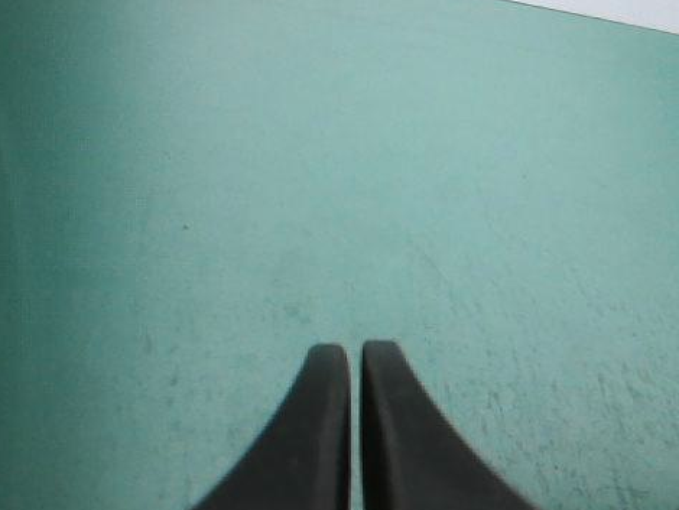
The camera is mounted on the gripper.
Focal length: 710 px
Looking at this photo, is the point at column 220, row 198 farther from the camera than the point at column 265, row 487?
yes
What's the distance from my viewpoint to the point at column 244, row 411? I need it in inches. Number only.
13.8
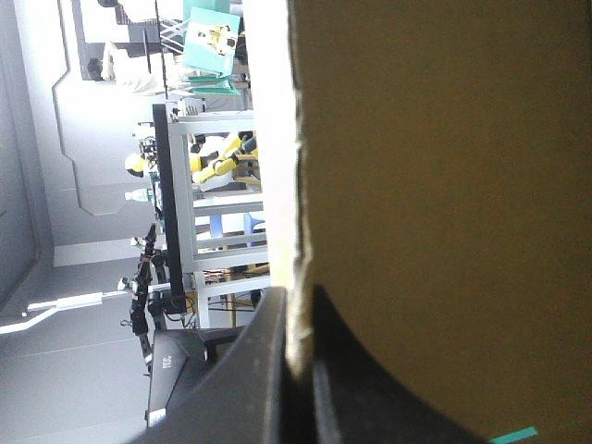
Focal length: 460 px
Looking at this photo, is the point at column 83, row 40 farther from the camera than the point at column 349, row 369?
yes
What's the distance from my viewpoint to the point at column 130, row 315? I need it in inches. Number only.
75.6
